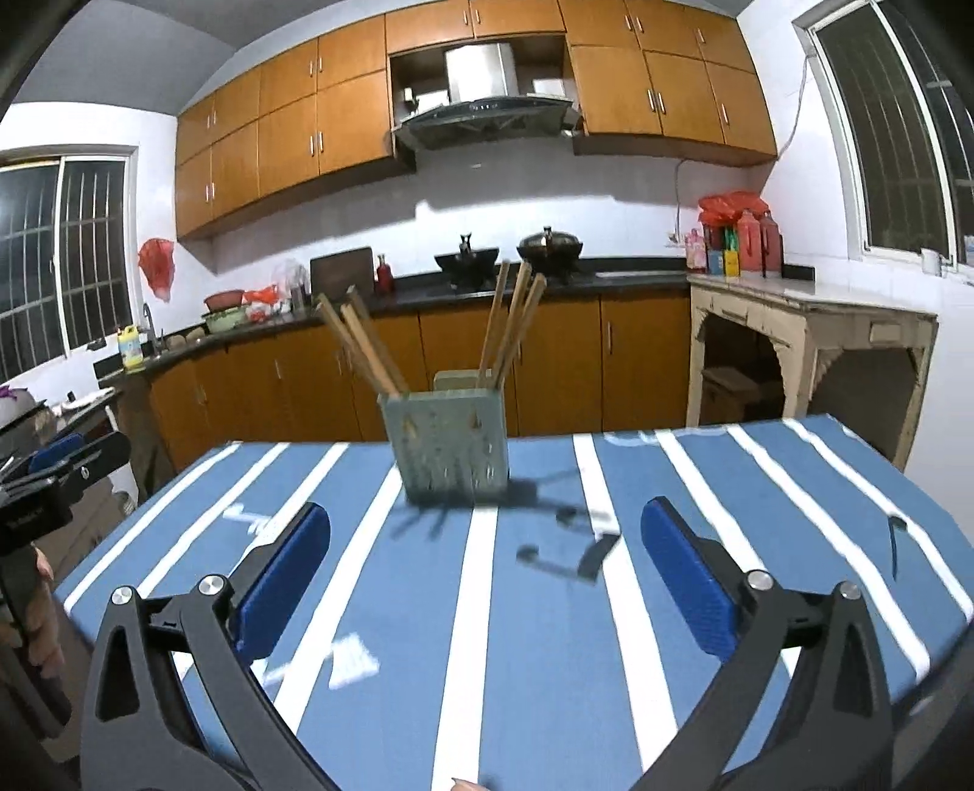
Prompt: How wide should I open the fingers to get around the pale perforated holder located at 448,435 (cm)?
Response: About 12.8 cm.

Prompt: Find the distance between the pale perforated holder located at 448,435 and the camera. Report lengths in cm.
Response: Its depth is about 39.2 cm.

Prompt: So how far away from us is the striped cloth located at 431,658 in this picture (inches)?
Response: Somewhere near 9.2 in.

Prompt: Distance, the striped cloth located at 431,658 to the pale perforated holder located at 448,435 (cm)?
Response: Best guess: 22.4 cm.

